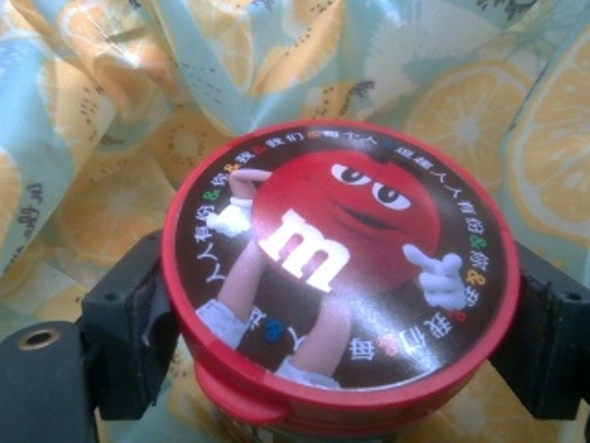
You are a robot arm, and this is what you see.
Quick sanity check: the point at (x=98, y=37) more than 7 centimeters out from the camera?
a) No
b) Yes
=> b
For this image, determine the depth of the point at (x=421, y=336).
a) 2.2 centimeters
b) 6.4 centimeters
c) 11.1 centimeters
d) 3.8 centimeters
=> b
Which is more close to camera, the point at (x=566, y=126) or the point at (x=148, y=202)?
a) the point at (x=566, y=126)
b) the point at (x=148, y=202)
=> a
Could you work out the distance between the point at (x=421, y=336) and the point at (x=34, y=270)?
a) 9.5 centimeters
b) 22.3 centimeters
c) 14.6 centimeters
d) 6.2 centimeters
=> c
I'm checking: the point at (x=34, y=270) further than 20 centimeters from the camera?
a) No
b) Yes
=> a
